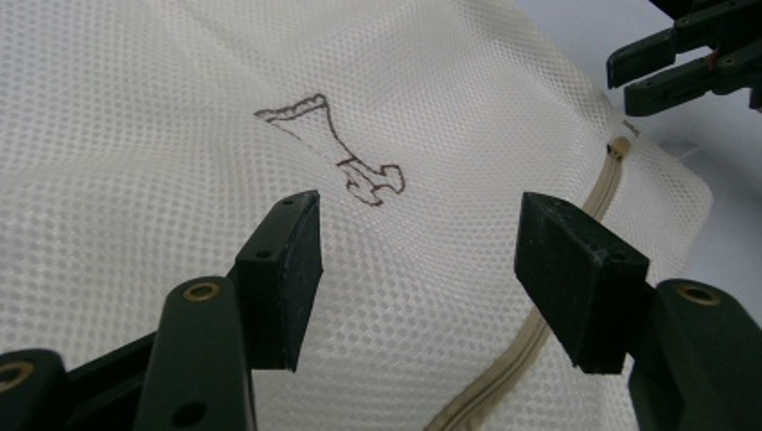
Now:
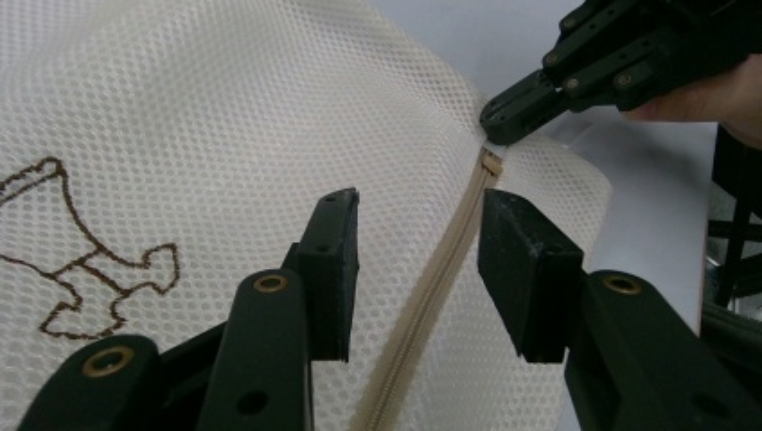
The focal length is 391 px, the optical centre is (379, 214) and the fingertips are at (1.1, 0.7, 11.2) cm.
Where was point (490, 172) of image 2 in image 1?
[618, 157]
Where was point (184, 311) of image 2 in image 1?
[413, 207]
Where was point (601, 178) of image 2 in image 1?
[704, 188]
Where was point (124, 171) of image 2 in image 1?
[362, 112]
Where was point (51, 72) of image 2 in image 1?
[314, 41]
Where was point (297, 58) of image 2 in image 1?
[470, 53]
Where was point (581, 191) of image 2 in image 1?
[686, 197]
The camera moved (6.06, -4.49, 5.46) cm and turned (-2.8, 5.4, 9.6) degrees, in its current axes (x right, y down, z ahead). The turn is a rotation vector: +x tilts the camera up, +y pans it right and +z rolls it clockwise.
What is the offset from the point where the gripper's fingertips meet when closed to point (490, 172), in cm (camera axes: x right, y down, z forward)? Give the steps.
In image 1: (618, 157)
Lens distortion: small
Without the rotation = (618, 157) rotated by (2.8, -5.4, -9.6) degrees = (559, 106)
Parallax in x = 559 - 490 = 69 px
Pixels from centre = 559 - 379 = 180 px
Depth = (focal length * move right - pixels from centre * move ahead) / parallax = (391 * 6.06 - 180 * 5.46) / 69 = (2369.46 - 982.8) / 69 = 1386.66 / 69 = 20.1 cm
Right of the camera = (x - centre x) * depth / focal length = (490 - 379) * 20.1 / 391 = 5.7 cm
Down from the camera = (y - centre y) * depth / focal length = (172 - 214) * 20.1 / 391 = -2.2 cm
From the fingertips = (right, down, depth) - fingertips = (5.7, -2.2, 20.1) - (1.1, 0.7, 11.2) = (4.6, -2.9, 8.9) cm
Would closing now pinch that exact spot? no
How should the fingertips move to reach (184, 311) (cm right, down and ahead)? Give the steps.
In image 1: (413, 207)
Lens distortion: small
Without the rotation = (413, 207) rotated by (2.8, -5.4, -9.6) degrees = (373, 185)
Parallax in x = 373 - 184 = 189 px
Pixels from centre = 373 - 379 = -6 px
Depth = (focal length * move right - pixels from centre * move ahead) / parallax = (391 * 6.06 - (-6) * 5.46) / 189 = (2369.46 - (-32.76)) / 189 = 2402.22 / 189 = 12.7 cm
Right of the camera = (x - centre x) * depth / focal length = (184 - 379) * 12.7 / 391 = -6.3 cm
Down from the camera = (y - centre y) * depth / focal length = (311 - 214) * 12.7 / 391 = 3.2 cm
From the fingertips = (right, down, depth) - fingertips = (-6.3, 3.2, 12.7) - (1.1, 0.7, 11.2) = (-7.4, 2.5, 1.5) cm
Would closing now pinch that exact spot? no
